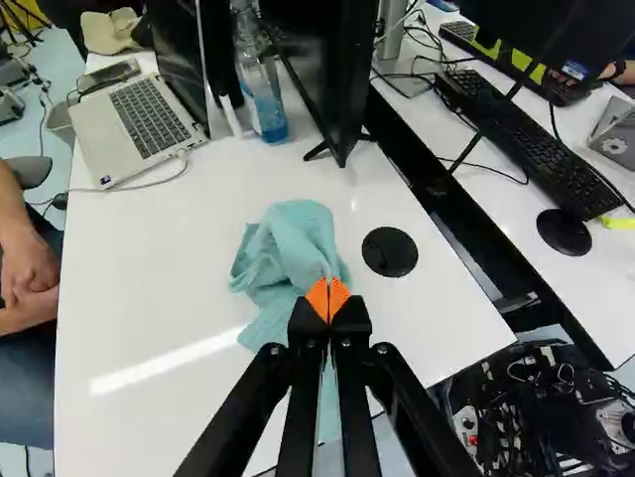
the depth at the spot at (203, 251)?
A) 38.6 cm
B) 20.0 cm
A
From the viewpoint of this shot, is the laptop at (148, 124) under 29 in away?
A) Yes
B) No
A
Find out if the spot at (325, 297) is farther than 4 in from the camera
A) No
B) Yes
B
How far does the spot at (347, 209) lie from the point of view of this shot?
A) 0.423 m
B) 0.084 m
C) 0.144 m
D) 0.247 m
A
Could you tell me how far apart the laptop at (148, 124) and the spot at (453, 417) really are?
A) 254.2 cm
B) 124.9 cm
B
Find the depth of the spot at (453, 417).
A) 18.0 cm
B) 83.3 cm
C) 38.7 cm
B
